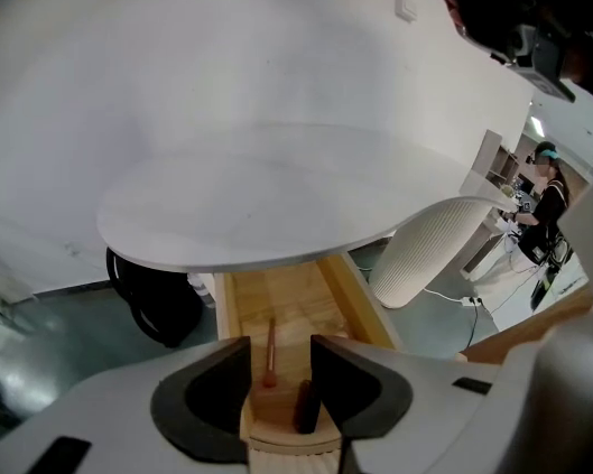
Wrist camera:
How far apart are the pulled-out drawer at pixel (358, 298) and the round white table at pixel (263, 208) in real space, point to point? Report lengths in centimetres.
around 20.5 cm
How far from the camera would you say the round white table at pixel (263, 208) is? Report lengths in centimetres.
around 14.4 cm
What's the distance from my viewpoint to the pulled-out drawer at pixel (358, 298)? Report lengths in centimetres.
around 25.1 cm
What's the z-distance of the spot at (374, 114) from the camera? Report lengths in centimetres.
around 60.6 cm
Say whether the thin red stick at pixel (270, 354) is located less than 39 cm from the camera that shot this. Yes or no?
yes
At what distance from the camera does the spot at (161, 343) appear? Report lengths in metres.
around 0.599 m
